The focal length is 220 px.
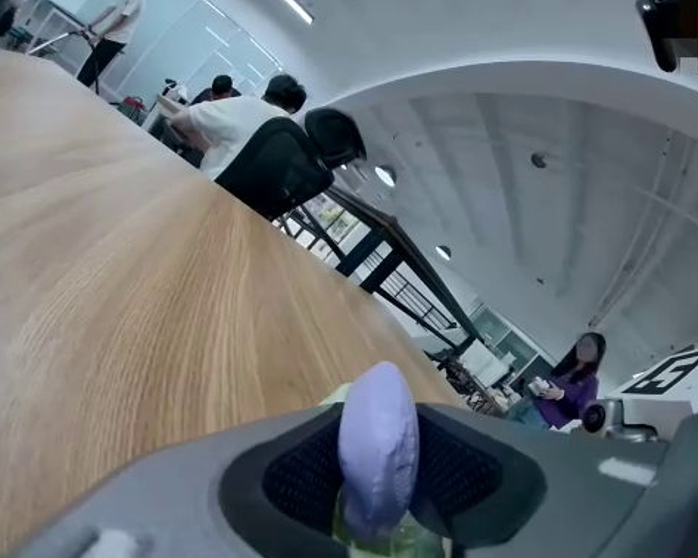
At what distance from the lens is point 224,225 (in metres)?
0.304

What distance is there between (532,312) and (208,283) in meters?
7.349

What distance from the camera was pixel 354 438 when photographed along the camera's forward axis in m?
0.072

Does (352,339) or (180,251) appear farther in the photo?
(352,339)

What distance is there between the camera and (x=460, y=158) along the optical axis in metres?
3.876

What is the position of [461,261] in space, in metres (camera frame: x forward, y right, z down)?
(6.423, 3.498, -0.596)

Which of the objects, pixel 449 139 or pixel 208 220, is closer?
pixel 208 220

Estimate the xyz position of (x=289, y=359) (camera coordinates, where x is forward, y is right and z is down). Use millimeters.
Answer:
(182, -52, 69)

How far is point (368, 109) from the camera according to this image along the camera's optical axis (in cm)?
472.8

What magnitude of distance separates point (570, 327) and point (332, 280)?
283.13 inches

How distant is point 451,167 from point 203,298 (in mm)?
5363

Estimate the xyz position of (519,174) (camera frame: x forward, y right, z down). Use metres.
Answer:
(2.930, 2.764, -1.813)

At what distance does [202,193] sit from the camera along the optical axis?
0.335m

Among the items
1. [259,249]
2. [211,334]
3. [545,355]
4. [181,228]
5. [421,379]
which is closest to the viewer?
[211,334]

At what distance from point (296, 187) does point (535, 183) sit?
3.885 m

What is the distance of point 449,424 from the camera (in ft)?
0.217

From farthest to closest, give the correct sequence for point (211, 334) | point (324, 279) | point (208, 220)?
point (324, 279)
point (208, 220)
point (211, 334)

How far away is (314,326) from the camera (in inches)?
10.64

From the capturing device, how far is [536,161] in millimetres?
1762

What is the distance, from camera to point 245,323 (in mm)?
180

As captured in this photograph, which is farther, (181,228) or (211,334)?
(181,228)

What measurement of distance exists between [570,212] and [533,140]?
1.303 meters

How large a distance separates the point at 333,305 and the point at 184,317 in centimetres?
27.1
